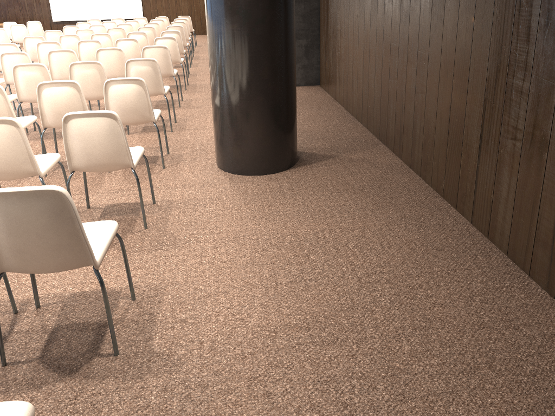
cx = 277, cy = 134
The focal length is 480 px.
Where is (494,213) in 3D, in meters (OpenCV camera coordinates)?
(1.39, 0.51, 3.04)

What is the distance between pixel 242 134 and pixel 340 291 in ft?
6.18

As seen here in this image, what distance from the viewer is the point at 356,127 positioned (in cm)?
563

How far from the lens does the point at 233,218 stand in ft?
11.5

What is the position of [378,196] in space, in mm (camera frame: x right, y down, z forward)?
(804, 494, 3801)

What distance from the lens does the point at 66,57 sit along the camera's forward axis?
6.35 meters

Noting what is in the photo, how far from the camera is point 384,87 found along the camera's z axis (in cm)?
491

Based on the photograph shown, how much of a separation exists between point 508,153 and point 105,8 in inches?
630

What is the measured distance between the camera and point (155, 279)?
9.16 ft

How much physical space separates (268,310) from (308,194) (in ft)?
4.81

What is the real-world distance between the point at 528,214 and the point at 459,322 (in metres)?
0.77

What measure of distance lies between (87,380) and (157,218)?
5.03 feet

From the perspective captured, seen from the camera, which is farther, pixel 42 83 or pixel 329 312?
pixel 42 83

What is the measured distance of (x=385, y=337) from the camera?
2.29 m

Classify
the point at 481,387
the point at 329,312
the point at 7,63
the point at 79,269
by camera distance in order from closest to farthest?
1. the point at 481,387
2. the point at 329,312
3. the point at 79,269
4. the point at 7,63

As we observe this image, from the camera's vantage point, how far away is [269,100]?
13.5 feet

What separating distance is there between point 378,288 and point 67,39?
25.3 feet

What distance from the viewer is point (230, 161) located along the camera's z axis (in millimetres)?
4320

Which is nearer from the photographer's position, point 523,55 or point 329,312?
point 329,312

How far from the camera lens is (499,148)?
2934mm

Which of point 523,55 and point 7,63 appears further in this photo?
point 7,63

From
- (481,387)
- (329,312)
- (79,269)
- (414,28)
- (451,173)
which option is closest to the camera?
(481,387)

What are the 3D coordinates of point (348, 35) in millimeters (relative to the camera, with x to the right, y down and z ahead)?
(911, -1268, 6068)
